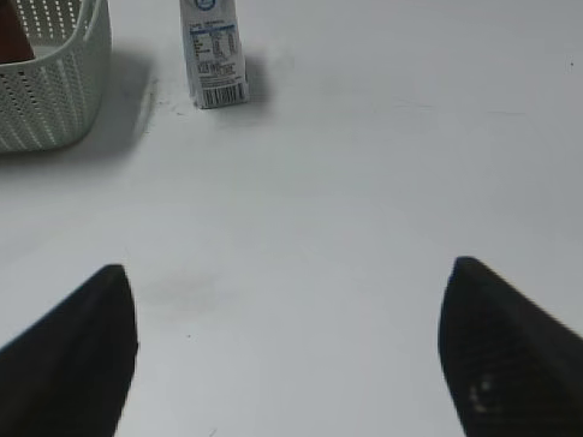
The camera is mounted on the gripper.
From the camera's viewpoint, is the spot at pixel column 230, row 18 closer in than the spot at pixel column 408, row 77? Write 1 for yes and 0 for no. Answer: 1
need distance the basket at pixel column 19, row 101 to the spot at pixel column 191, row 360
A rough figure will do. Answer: 8 in.
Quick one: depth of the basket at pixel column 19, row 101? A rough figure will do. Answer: 15 in.
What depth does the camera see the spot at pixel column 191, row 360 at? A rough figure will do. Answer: 13 in.
